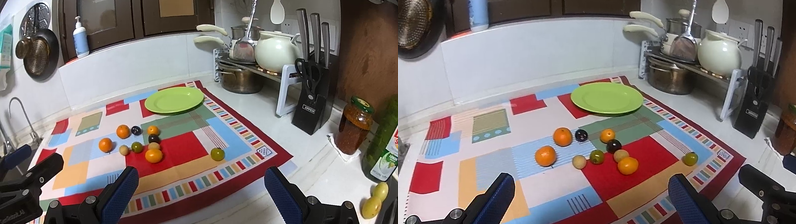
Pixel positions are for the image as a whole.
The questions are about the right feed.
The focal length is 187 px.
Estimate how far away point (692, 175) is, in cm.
31.3
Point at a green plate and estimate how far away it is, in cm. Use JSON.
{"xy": [606, 98], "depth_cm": 58.3}
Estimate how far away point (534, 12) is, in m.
0.524
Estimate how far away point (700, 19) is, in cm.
59.8
